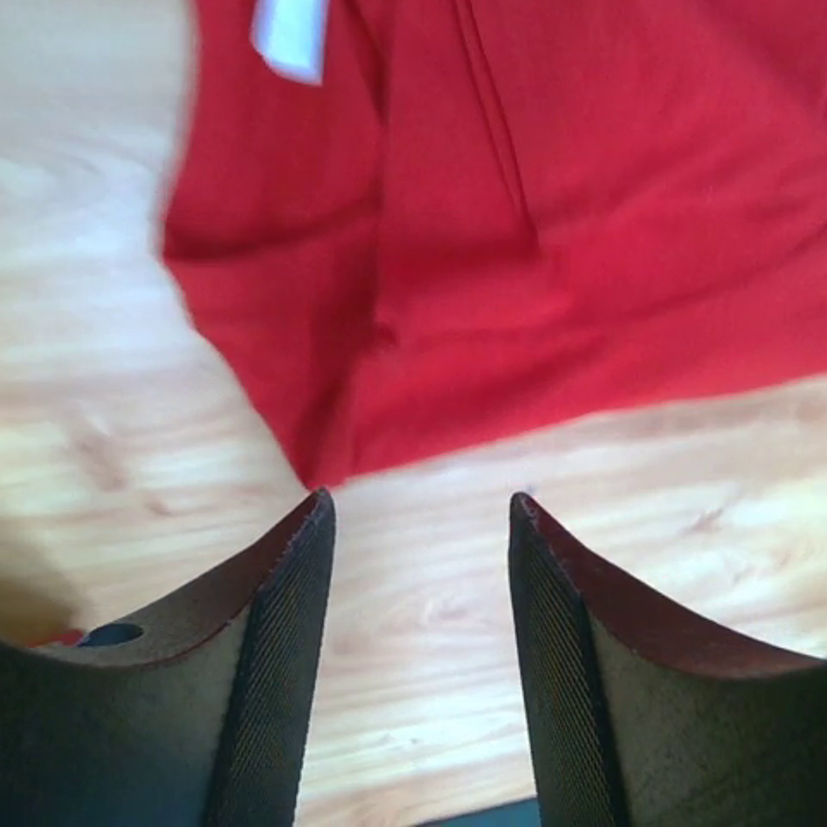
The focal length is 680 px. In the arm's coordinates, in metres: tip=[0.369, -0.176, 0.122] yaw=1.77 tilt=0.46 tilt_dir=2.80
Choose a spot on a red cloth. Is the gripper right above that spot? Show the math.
Red cloth: at (534, 214)
Where the gripper would land: (351, 346)
Offset right in the picture ≈ 0.064 m
Offset up in the picture ≈ 0.043 m
Picture right, in the arm's axes = (cos(yaw), sin(yaw)) = (cos(1.77), sin(1.77)) = (-0.198, 0.980)
Picture up, in the arm's axes = (-sin(yaw), cos(yaw)) = (-0.980, -0.198)
Move = offset right × picture right + offset up × picture up = 0.064 × (-0.198, 0.980) + 0.043 × (-0.980, -0.198) = (-0.055, 0.054) m
New position = tip + move = (0.369, -0.176) + (-0.055, 0.054) = (0.314, -0.122) m
Length of the move = √((-0.055)² + 0.054²) = 0.077 m
Lined up (within 0.02 m)? 0.077 ≥ 0.02, so no
